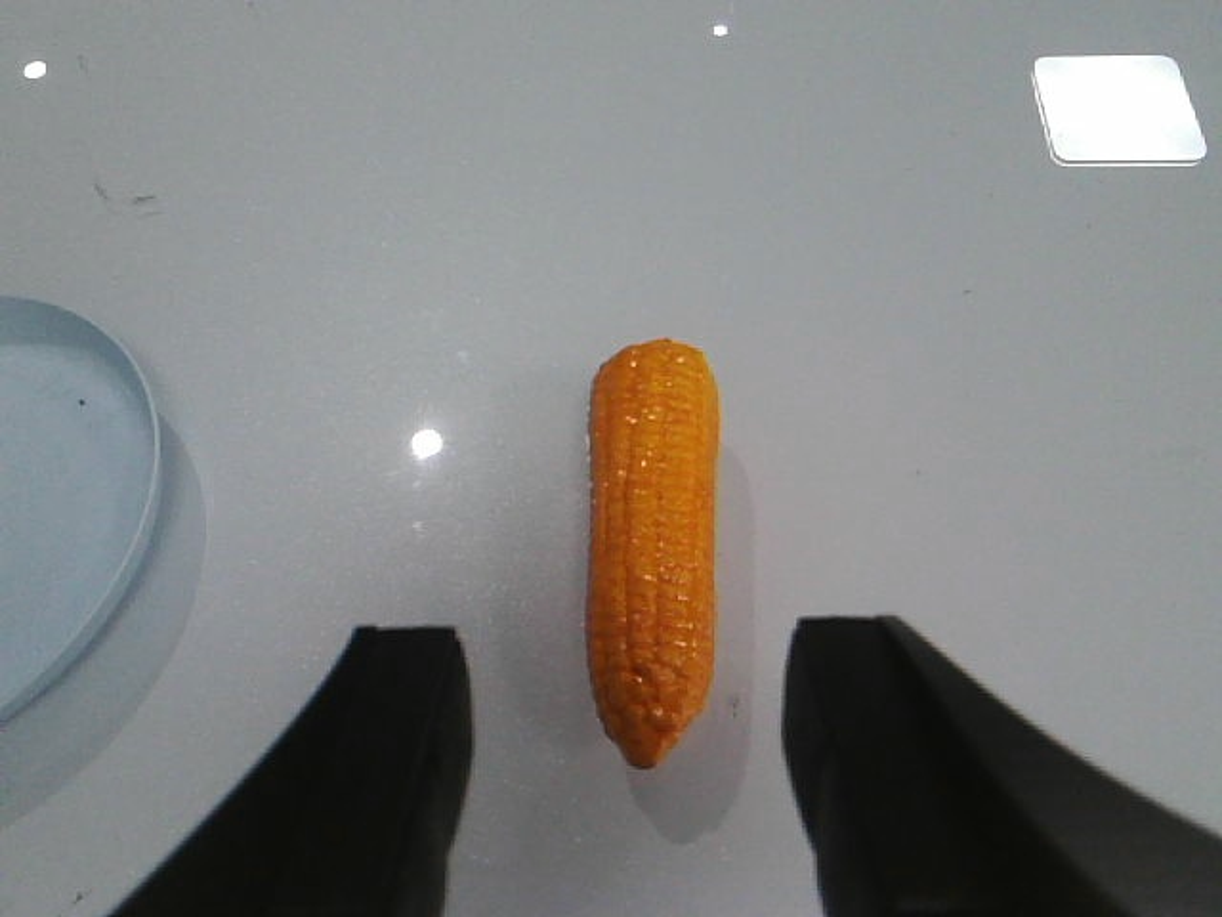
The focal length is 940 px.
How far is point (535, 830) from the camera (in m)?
0.280
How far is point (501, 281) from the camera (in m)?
0.384
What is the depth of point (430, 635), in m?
0.105
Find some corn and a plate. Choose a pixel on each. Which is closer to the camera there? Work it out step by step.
Corn: pixel (652, 616), depth ≈ 27.0 cm
Plate: pixel (79, 415), depth ≈ 35.9 cm
Compare the depths: 27.0 < 35.9
Answer: corn
